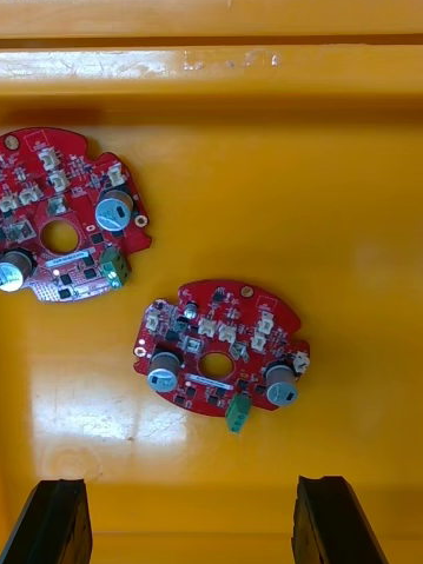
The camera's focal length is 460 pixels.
For the yellow bin near [371, 264] versus pixel [376, 18], the deeper object is the yellow bin near [371, 264].
In camera coordinates, pixel [401, 393] has a depth of 27.3 cm.
The distance from pixel [401, 393] to the yellow bin near [371, 264] is 8.4 cm.
Seen from the camera, pixel [324, 294] lies further off than pixel [418, 46] by about 9.9 cm.
In this image, the depth of pixel [24, 239] is roughly 23.0 cm.
